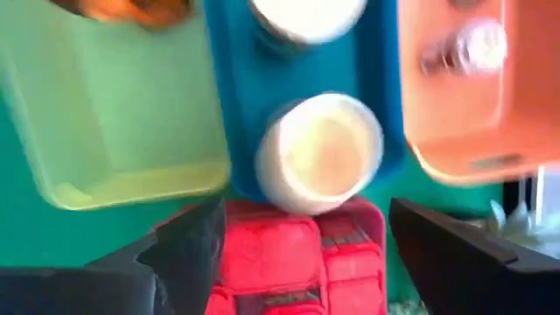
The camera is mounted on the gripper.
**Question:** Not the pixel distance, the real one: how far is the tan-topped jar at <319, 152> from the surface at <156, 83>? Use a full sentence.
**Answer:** The actual distance between the tan-topped jar at <319, 152> and the surface at <156, 83> is close to 17.6cm.

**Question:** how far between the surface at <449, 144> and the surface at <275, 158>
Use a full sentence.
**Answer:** The distance from the surface at <449, 144> to the surface at <275, 158> is 19.3cm.

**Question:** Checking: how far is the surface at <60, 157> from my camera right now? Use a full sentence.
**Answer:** In this image, the depth of the surface at <60, 157> is roughly 21.2cm.

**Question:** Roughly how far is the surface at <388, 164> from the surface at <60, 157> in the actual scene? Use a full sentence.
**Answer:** The Euclidean distance from the surface at <388, 164> to the surface at <60, 157> measures 24.6cm.

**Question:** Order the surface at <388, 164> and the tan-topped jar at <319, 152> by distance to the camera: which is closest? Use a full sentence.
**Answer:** Between the surface at <388, 164> and the tan-topped jar at <319, 152>, the one that comes first in depth is the tan-topped jar at <319, 152>.

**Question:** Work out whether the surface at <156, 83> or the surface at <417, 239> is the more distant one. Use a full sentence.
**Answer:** Between the surface at <156, 83> and the surface at <417, 239>, the greater distance from the camera belongs to the surface at <156, 83>.

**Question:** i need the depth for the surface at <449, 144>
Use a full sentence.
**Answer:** In camera coordinates, the surface at <449, 144> has a depth of 26.0cm.

